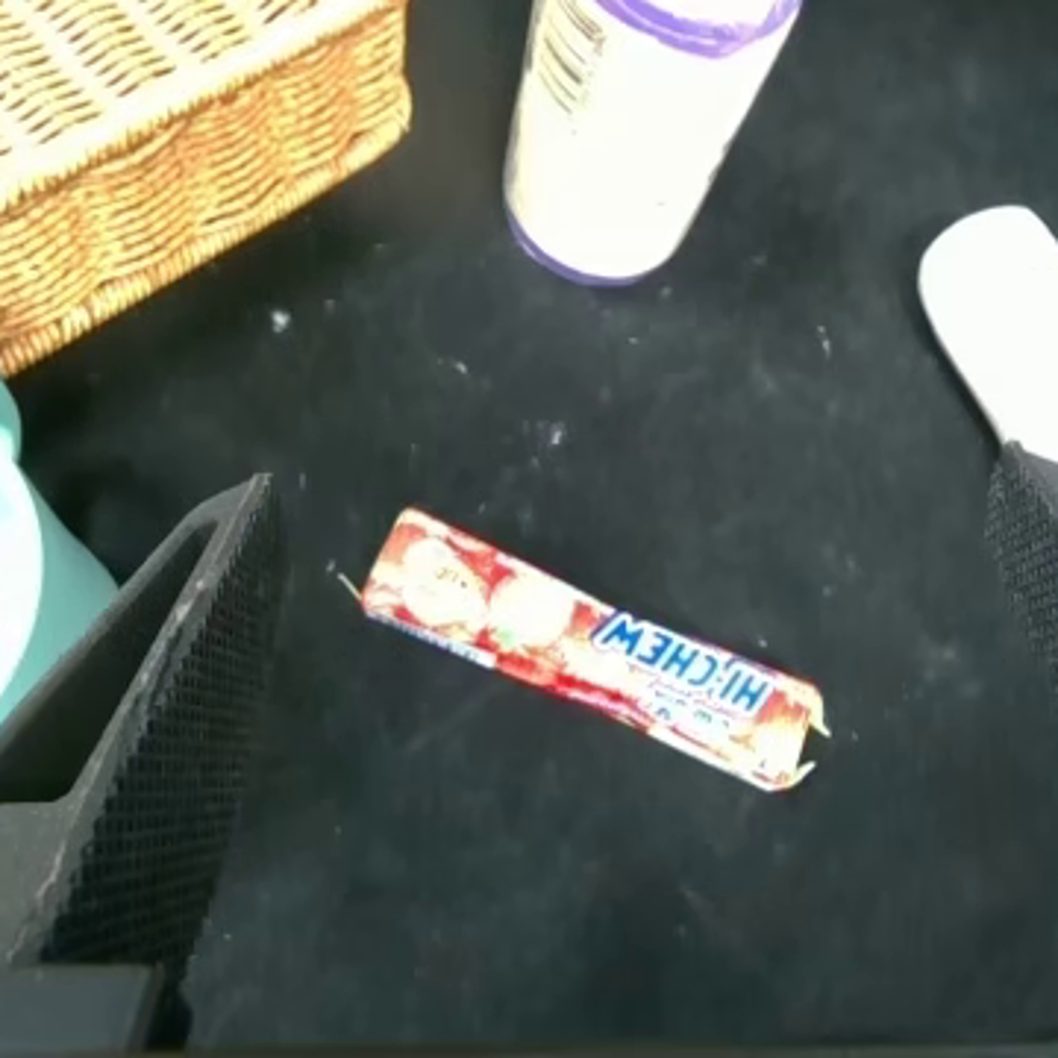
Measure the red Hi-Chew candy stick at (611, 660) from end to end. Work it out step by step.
Real size ≈ 12.5 cm
Opposite edges: (377, 556), (804, 746)
Apparent size = √((804 - 377)² + (746 - 556)²) = 467 px
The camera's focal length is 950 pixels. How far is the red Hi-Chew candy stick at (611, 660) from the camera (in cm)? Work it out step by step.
Depth = focal length × real size / apparent size = 950 × 12.5 / 467 = 25.4 cm
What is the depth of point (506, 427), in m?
0.289
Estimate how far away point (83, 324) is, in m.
0.273
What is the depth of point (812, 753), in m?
0.272
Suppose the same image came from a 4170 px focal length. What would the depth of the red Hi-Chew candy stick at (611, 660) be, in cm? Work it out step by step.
Depth = focal length × real size / apparent size = 4170 × 12.5 / 467 = 111.6 cm
